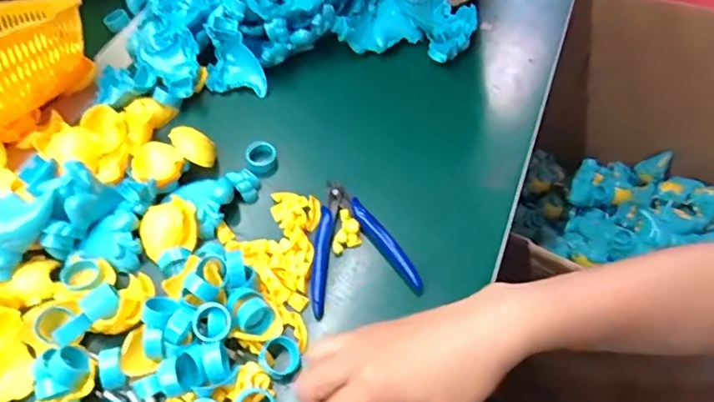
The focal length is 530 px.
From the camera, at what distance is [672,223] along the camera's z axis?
812 millimetres

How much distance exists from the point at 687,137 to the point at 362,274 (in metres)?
0.842

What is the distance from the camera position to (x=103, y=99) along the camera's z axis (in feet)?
1.675

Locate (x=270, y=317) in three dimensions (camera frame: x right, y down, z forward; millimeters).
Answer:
(-61, 82, 373)

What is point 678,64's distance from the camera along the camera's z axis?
827 mm

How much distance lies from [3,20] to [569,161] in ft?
2.846

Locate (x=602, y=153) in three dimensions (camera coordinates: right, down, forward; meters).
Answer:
(0.497, -0.097, 1.074)

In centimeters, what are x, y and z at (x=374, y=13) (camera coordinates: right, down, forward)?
(1.8, -19.8, 56.0)

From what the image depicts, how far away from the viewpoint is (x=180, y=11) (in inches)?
21.22

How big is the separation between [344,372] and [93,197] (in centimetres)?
24.0

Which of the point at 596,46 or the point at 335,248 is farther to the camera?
the point at 596,46

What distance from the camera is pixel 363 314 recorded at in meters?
0.390

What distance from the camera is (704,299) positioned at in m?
0.347

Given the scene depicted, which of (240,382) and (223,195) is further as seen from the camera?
(223,195)

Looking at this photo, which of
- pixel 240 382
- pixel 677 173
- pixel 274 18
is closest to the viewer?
pixel 240 382

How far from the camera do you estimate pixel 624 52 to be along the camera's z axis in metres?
0.831

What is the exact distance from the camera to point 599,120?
100.2 cm

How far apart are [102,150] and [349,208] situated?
221 mm

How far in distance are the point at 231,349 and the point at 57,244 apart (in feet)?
0.503

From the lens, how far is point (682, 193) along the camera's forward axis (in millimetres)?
908

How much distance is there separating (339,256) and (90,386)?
19.0 cm

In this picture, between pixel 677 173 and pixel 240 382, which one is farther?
pixel 677 173

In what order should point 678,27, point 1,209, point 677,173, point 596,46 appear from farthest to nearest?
point 677,173
point 596,46
point 678,27
point 1,209
